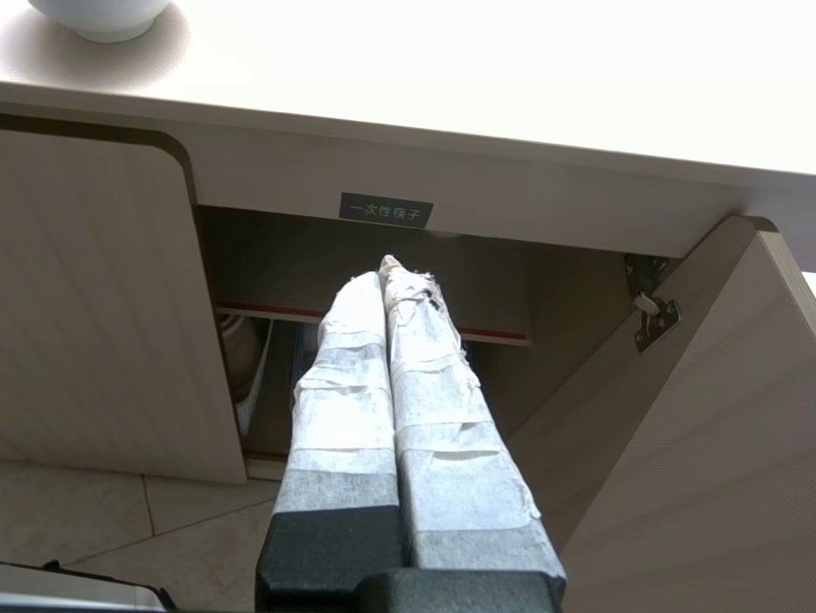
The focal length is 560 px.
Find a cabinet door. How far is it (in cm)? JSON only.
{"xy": [721, 437], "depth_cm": 41.4}
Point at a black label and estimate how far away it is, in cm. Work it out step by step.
Pixel: (387, 209)
Endpoints: (339, 205), (429, 216)
Size in the image = √((429 - 339)² + (216 - 205)²) = 91 px
Physical size ≈ 6.9 cm
Distance from the camera = focal length × physical size / size in the image = 560 × 6.9 / 91 = 42.5 cm
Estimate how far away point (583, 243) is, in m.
0.442
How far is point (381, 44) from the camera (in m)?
0.383
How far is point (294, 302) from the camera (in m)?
0.774
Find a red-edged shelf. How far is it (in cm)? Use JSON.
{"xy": [275, 313], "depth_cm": 76.5}
